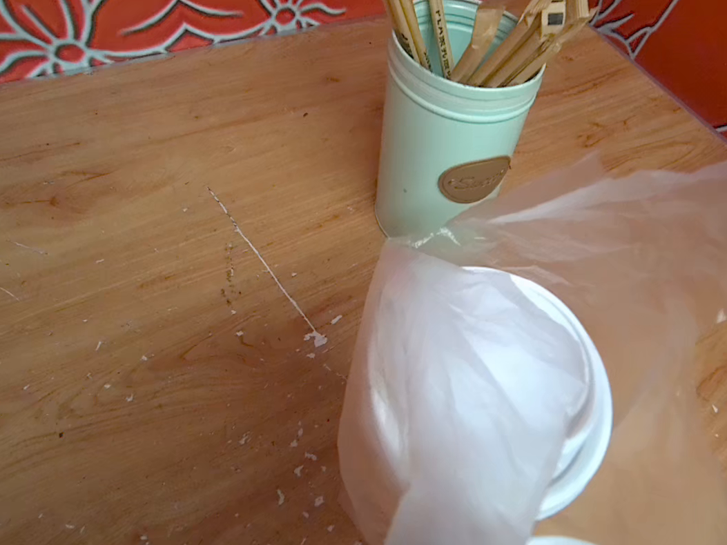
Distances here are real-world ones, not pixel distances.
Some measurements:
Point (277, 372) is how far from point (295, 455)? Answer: 0.058m
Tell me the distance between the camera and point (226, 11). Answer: Around 0.536m.
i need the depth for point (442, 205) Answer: Close to 0.355m.
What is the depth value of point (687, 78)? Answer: Around 0.605m.
